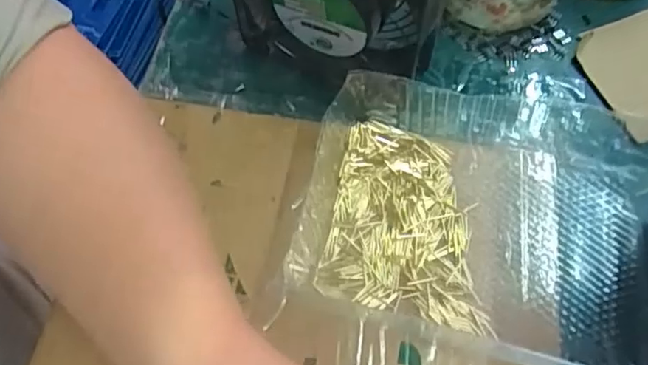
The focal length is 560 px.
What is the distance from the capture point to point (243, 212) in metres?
0.324

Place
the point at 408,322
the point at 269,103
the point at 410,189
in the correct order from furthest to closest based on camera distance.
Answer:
the point at 269,103
the point at 410,189
the point at 408,322

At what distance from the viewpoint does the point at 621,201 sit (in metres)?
0.308

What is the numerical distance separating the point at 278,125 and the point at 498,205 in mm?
139

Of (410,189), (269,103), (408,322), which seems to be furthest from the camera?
(269,103)

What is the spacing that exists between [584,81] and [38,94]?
1.049 ft

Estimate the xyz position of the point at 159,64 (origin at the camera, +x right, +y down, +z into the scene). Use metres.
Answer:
(-0.111, -0.080, 0.372)

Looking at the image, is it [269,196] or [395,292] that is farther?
[269,196]

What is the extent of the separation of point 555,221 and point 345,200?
0.114m

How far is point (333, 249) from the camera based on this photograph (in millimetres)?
311

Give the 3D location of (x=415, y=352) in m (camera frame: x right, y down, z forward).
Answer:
(0.045, 0.083, 0.289)

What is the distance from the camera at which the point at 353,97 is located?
0.339 meters

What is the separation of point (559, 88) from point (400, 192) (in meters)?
0.129

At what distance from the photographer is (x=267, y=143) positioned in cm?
34.8

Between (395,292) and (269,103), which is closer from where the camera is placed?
(395,292)

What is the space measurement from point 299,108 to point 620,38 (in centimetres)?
22.0

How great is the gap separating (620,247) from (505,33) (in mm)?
154

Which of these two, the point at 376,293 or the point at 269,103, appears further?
the point at 269,103

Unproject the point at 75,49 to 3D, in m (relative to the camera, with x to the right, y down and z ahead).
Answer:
(-0.133, -0.071, 0.293)

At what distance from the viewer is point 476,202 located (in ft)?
1.037

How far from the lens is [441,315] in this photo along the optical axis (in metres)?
0.288

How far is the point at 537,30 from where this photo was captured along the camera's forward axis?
0.370 m

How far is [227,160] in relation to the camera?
1.119 ft
